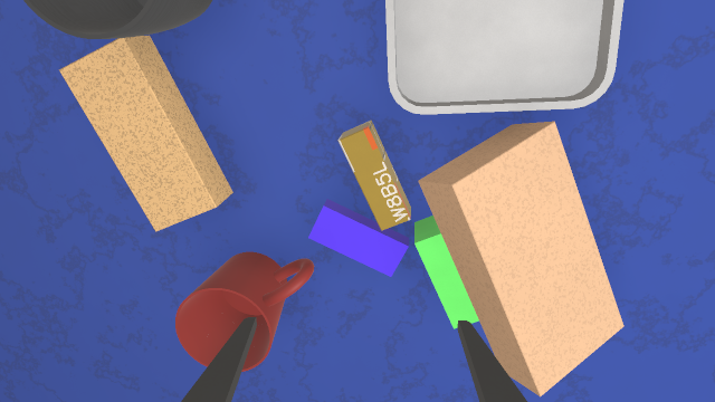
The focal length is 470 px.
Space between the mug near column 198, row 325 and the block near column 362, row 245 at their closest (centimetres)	1.6
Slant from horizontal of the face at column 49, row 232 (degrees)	0
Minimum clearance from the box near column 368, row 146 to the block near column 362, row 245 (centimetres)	0.7
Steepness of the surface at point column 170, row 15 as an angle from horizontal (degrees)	87
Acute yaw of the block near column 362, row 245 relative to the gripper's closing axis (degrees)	24
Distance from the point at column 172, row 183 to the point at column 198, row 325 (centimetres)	12.0
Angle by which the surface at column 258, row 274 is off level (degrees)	85
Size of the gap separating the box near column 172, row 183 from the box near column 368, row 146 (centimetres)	10.8
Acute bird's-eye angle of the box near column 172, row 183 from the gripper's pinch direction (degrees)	66
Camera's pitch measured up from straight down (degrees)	21
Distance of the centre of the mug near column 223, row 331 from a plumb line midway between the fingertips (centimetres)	16.6
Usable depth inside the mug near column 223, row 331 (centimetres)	6.8
